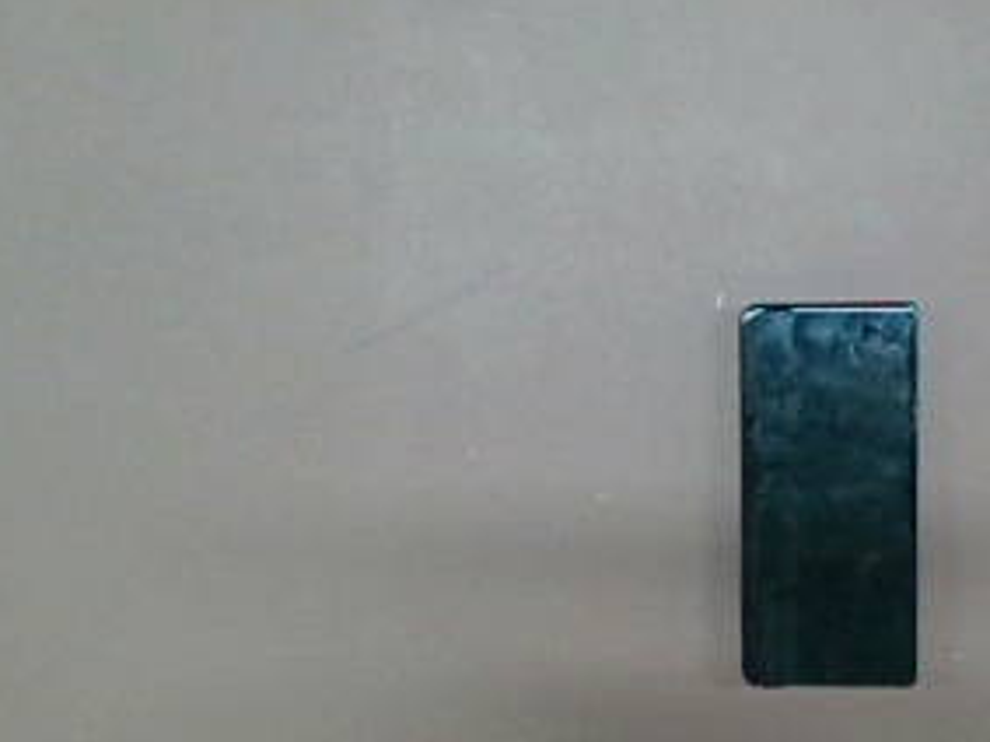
<question>What is the longest measurement of the phone? No need to be exact.</question>
<answer>~0.15 meters</answer>
<question>How far back from the lens is the phone? No need to be exact.</question>
<answer>~0.55 meters</answer>
<question>0.04 meters wide hole, the phone pass or not
(yes/no)</question>
<answer>No</answer>
